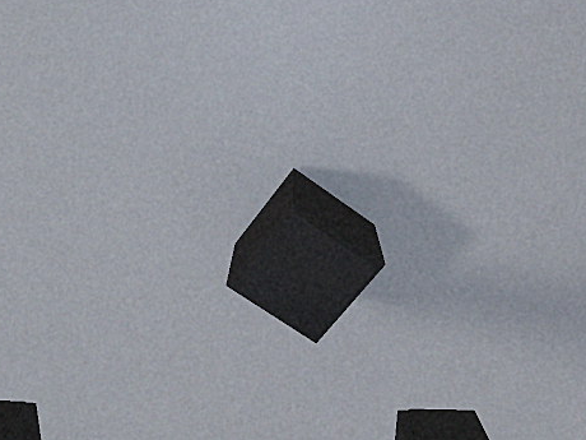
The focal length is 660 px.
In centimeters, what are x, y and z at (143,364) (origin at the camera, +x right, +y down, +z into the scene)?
(-3.8, 3.7, 17.0)

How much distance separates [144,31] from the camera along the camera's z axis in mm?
138

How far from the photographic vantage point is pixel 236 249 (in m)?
0.15

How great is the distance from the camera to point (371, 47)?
139 millimetres

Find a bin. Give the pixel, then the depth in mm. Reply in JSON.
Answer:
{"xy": [344, 65], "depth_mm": 140}

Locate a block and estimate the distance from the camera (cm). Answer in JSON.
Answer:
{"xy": [305, 256], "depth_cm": 13.2}

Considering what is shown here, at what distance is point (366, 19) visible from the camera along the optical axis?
5.37 inches

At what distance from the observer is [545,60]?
0.457 feet

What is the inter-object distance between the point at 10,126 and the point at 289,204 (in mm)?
67

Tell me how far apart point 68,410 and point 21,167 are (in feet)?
0.22

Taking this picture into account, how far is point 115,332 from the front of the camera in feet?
0.55

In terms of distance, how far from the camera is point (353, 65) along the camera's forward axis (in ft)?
0.46

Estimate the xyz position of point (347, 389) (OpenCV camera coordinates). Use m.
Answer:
(0.014, 0.044, 0.173)

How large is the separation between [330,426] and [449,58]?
100mm

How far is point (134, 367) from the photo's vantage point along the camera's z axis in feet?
0.56
